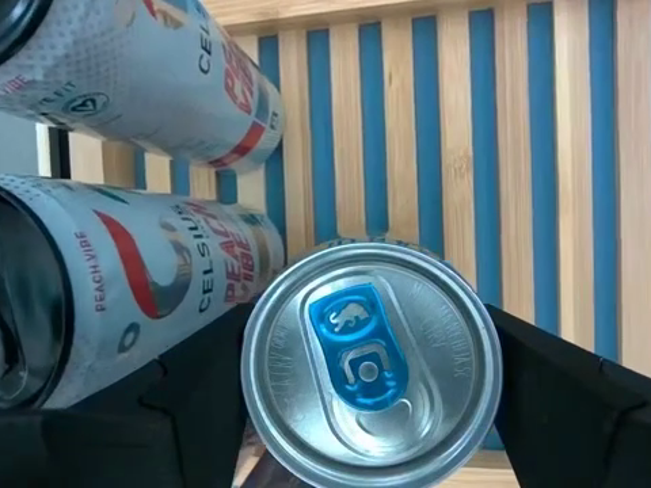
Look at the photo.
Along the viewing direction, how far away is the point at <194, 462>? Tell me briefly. Approximately 0.068 m.
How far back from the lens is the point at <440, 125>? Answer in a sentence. The camera is 0.219 m from the point at <440, 125>.
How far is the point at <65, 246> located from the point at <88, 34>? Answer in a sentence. It comes to 0.046 m.
